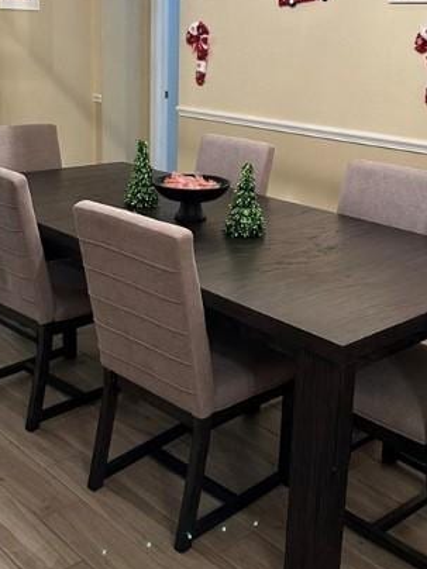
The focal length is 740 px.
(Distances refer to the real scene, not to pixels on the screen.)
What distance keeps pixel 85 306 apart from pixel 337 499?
1.27 m

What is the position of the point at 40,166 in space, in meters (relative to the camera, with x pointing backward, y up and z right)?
(-3.65, 0.59, -0.87)

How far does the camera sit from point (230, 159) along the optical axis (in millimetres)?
3419

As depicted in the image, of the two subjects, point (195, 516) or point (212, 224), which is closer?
point (195, 516)

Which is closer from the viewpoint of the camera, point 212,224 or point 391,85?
point 212,224

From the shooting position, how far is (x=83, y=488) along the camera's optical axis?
8.13 ft

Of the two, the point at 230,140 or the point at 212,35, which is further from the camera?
the point at 212,35

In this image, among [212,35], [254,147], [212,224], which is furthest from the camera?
[212,35]

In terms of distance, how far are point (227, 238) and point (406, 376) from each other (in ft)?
2.44

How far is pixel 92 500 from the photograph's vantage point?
242 centimetres

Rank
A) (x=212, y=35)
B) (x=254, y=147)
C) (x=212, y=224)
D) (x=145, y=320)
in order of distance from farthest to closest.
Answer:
1. (x=212, y=35)
2. (x=254, y=147)
3. (x=212, y=224)
4. (x=145, y=320)

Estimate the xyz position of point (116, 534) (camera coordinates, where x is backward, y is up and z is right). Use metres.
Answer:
(-2.27, -0.74, -0.29)

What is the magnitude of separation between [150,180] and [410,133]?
4.92 feet

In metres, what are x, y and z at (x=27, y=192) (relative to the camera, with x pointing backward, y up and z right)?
(-2.50, 0.32, -0.63)

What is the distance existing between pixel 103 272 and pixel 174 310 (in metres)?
0.29

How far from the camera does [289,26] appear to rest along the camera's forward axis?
13.2ft

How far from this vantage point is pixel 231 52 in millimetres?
4408

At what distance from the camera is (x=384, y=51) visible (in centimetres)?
364

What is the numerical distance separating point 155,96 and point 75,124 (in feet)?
2.18

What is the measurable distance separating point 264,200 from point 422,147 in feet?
3.35

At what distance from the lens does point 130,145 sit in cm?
567

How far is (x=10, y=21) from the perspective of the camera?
16.2 ft

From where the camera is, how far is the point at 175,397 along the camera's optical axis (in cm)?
214
